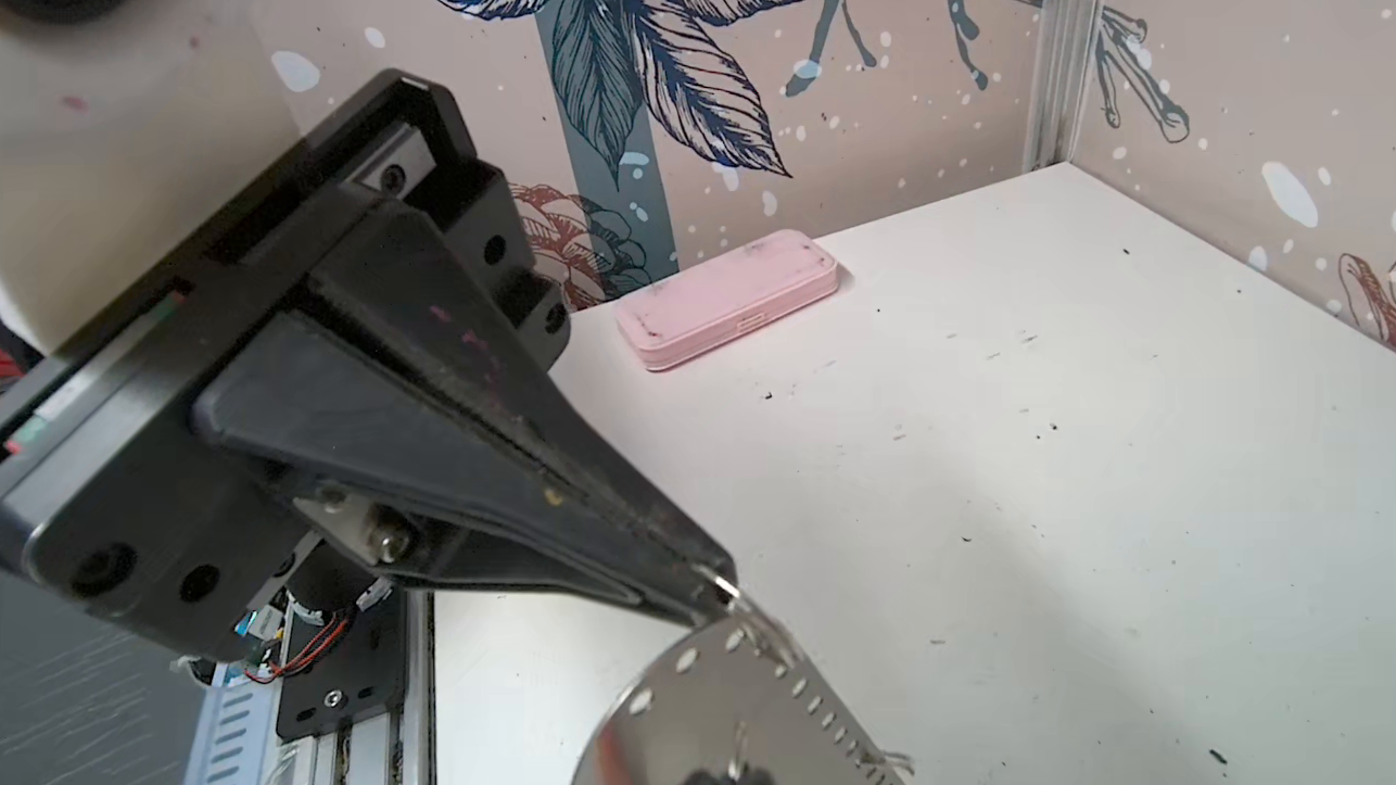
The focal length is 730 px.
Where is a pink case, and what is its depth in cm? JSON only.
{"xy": [765, 279], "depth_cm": 66.8}
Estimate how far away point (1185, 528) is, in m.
0.455
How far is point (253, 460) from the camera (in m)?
0.115
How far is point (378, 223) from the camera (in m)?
0.121
